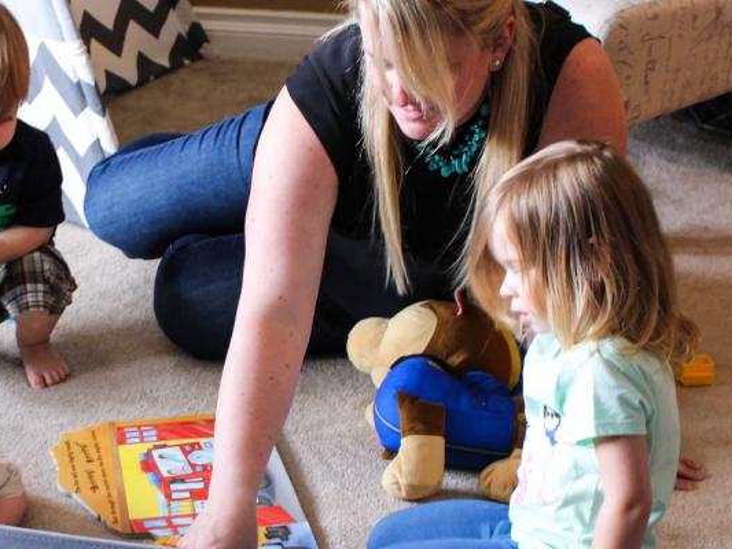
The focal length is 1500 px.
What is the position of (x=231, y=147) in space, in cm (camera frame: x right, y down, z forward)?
(-18, -17, 199)

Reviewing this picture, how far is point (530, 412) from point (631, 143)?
57.1 inches

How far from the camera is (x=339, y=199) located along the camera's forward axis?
68.1 inches

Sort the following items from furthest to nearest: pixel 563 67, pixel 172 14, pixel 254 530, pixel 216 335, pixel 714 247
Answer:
pixel 172 14 > pixel 714 247 > pixel 216 335 > pixel 563 67 > pixel 254 530

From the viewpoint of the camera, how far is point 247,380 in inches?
52.7

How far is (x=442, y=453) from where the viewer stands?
1.76 m

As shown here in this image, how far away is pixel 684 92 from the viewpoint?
2.43 metres

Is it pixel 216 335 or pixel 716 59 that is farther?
pixel 716 59

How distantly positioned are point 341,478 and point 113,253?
0.70 metres

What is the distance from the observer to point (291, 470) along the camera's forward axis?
5.95 ft

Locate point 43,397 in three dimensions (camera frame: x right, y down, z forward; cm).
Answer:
(-43, 16, 196)

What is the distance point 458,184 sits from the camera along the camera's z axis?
66.3 inches

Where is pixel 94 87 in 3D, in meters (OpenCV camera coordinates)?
(-0.42, -0.29, 2.29)

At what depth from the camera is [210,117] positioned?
2813 mm

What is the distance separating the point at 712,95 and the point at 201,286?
955 mm

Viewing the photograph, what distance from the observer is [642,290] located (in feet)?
4.14

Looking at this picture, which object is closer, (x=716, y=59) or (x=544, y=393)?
(x=544, y=393)

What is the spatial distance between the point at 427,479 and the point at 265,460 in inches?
17.7

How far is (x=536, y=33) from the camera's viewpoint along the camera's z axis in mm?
1544

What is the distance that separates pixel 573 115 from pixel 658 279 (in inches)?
13.2

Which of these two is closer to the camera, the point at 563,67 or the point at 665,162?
the point at 563,67

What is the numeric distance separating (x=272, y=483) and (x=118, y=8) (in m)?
1.42

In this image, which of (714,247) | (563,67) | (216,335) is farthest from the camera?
(714,247)
